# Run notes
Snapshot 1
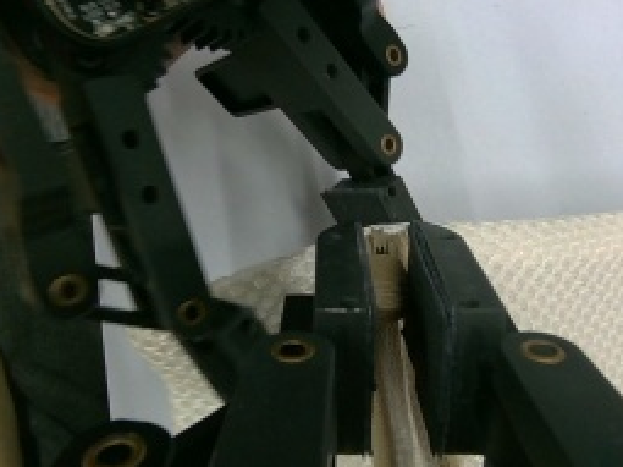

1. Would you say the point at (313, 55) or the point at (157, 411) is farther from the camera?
point at (157, 411)
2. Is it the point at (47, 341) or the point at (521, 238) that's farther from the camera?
point at (47, 341)
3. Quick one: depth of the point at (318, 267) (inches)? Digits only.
3.4
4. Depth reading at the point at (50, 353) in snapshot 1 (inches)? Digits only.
10.2
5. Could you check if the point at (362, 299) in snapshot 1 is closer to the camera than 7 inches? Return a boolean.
True
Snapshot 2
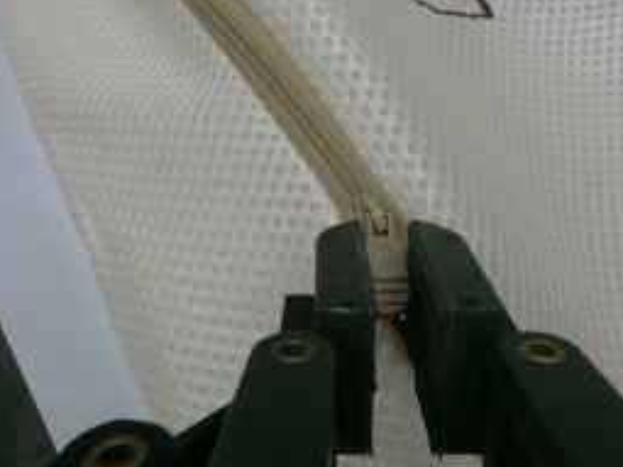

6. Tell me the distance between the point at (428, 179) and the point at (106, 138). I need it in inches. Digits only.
3.8
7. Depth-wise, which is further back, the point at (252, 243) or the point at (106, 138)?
point at (106, 138)
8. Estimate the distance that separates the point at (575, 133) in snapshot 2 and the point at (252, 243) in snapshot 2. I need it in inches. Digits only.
4.3
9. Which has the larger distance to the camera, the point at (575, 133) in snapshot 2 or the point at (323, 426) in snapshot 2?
point at (575, 133) in snapshot 2
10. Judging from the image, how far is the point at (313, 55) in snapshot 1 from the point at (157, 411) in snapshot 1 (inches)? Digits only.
4.8
